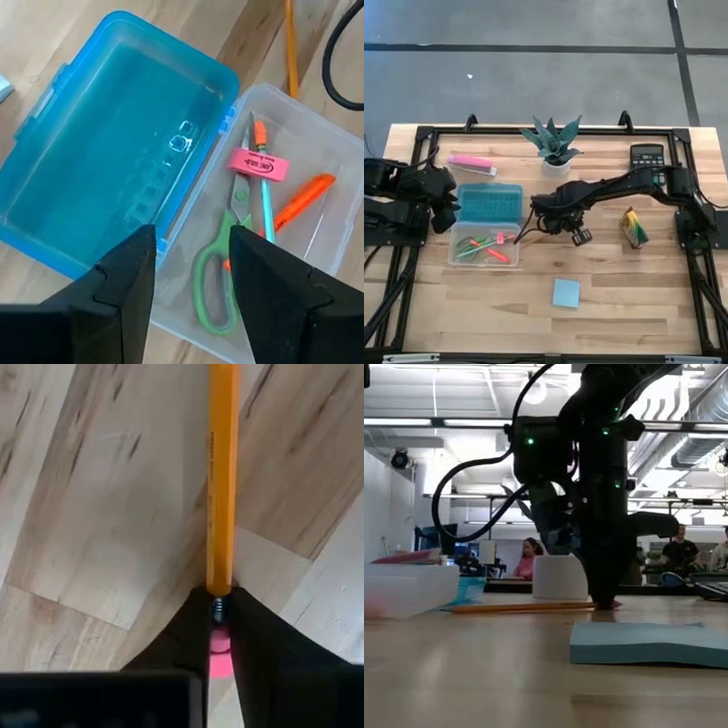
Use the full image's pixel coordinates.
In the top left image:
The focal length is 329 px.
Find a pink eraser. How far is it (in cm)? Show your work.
Location: (257, 163)
Edges: (231, 157), (285, 172)
Span in pixels = sqrt((285 - 231)^2 + (172 - 157)^2) = 56 px
Actual span: about 5.0 cm
Distance = focal length * actual span / span in pixels = 329 * 5.0 / 56 = 29.4 cm
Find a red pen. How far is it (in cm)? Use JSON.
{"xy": [298, 198], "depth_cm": 30.3}
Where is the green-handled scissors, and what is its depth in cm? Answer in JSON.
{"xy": [218, 278], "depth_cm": 29.1}
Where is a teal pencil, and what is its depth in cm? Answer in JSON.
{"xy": [265, 206], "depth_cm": 29.3}
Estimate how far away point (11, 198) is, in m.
0.277
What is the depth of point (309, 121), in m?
0.297
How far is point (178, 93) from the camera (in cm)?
31.5
